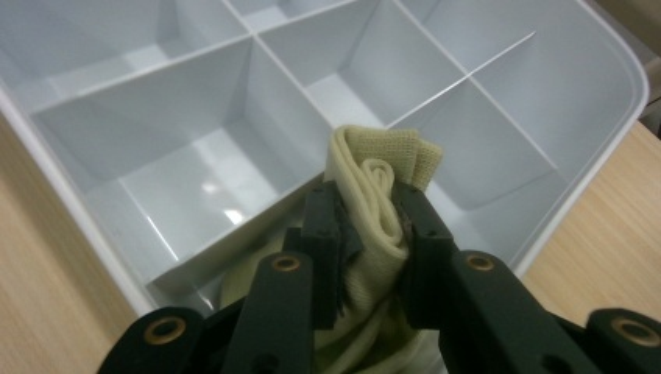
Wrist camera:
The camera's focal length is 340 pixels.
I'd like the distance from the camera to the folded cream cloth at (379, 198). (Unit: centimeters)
8.7
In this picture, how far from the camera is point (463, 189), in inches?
7.6
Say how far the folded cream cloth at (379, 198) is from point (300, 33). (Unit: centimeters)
10.4
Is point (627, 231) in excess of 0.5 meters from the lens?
no
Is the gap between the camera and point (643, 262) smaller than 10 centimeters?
no
